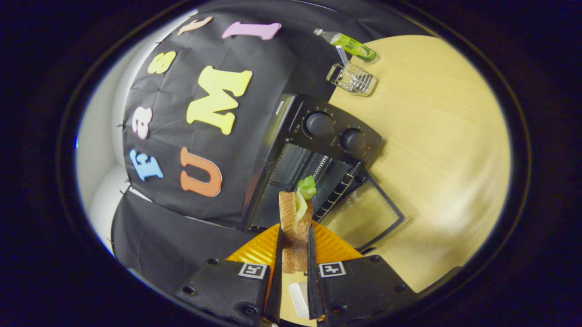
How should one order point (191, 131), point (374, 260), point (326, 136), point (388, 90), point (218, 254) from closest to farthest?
point (374, 260)
point (326, 136)
point (388, 90)
point (191, 131)
point (218, 254)

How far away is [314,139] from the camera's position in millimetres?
201

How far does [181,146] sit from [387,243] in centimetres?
97.6

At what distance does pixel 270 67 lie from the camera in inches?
19.59

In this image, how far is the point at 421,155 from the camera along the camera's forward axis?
0.17 metres

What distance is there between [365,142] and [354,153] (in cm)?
2.7

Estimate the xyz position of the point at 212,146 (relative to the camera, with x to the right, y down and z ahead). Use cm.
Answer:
(-42.1, -13.5, 66.9)

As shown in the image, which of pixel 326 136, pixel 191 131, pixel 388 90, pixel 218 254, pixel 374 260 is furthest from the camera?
pixel 218 254

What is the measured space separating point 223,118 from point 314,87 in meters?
0.45

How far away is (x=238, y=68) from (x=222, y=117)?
287 millimetres

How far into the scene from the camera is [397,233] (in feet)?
0.57

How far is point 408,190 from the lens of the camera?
0.18m

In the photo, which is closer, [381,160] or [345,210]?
[381,160]

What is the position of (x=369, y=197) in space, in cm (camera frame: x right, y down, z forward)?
(14.2, 6.2, 25.5)

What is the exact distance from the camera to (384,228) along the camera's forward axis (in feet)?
0.65

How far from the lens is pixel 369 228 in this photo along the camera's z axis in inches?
8.99

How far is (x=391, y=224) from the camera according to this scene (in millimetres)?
188

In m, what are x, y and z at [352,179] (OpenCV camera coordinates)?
(0.103, 0.021, 0.254)

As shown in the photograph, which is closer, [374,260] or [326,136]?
[374,260]

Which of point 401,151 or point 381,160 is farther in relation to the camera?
point 381,160

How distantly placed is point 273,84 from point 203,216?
1047 millimetres

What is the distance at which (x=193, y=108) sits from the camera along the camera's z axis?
22.52 inches

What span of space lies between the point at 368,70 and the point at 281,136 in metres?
0.43
